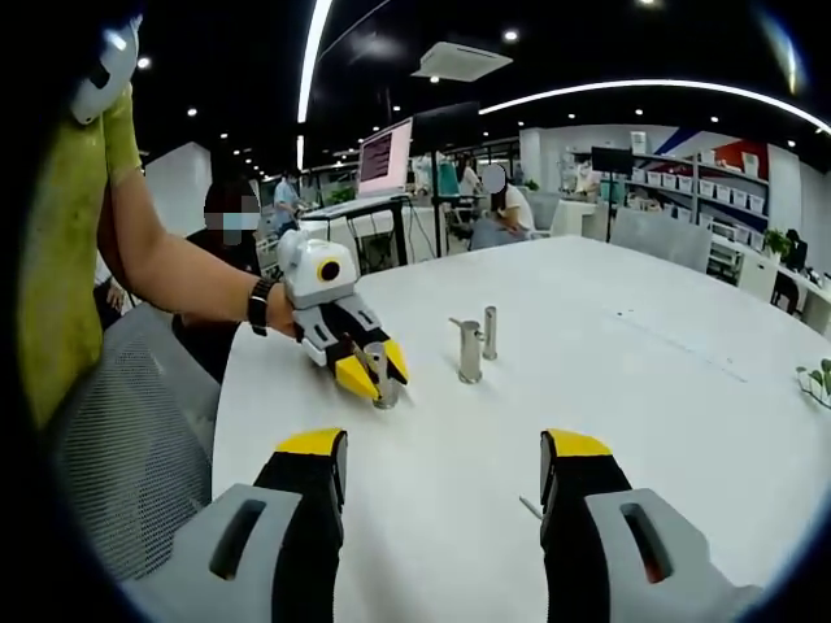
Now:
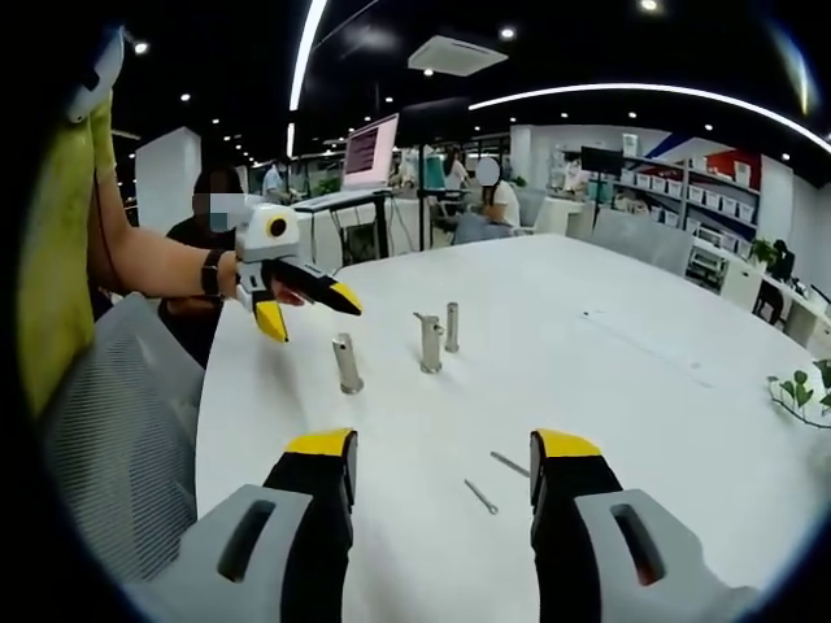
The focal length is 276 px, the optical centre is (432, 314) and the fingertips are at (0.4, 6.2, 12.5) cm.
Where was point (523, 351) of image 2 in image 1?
[561, 354]
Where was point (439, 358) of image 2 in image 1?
[479, 367]
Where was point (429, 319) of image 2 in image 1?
[468, 325]
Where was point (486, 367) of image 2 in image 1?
[522, 372]
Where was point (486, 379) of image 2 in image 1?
[527, 386]
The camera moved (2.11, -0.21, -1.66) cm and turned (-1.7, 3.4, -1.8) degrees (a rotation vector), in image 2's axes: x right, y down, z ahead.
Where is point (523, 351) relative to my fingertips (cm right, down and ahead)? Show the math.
Match in image 1: (561, 354)
Lens distortion: too large to triangulate
Depth ~ 34.3 cm
Right of the camera ~ 11.9 cm
Down from the camera ~ 4.8 cm
From the fingertips = (right, down, depth) - fingertips = (11.9, 4.8, 34.3) - (0.4, 6.2, 12.5) = (11.5, -1.4, 21.8) cm
Between the fingers? no
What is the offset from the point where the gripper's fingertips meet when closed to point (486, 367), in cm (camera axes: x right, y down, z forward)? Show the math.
Match in image 1: (522, 372)
Lens distortion: too large to triangulate
Depth ~ 31.6 cm
Right of the camera ~ 6.4 cm
Down from the camera ~ 6.3 cm
From the fingertips = (right, down, depth) - fingertips = (6.4, 6.3, 31.6) - (0.4, 6.2, 12.5) = (6.0, 0.1, 19.1) cm
Between the fingers? no
